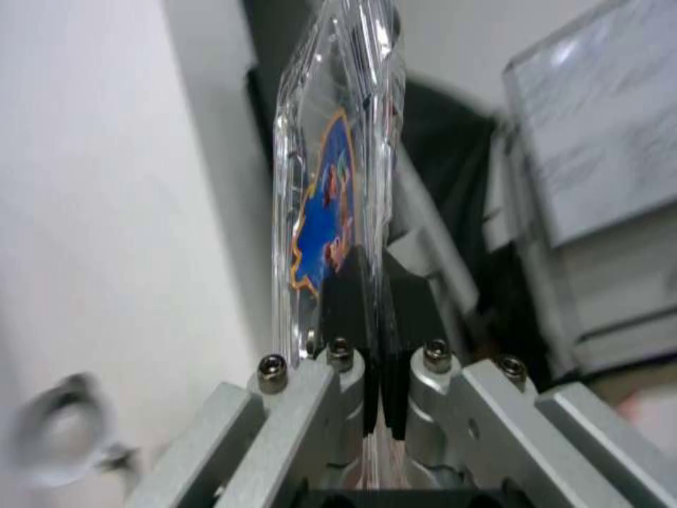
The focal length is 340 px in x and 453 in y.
Along the viewing direction, how far away is the point at [15, 351]? Roughly is fine.
About 1.0 meters.
Estimate the extra distance from the camera to the point at [560, 126] compared with the point at [173, 61]. Roughly is fine.
About 1.4 meters further away.
Do you think the point at [514, 94] or the point at [96, 480] is closer to the camera?
It looks like the point at [96, 480] is nearer.
Quick one: depth of the point at [589, 257]? Roughly is fine.
Around 2.3 meters.
So is the point at [651, 135] further from the camera than 1 meter, would you say? (yes/no)
yes
Can you measure the point at [589, 257] to the point at [651, 135]? Roughly is fine.
Around 0.7 meters, point to point.
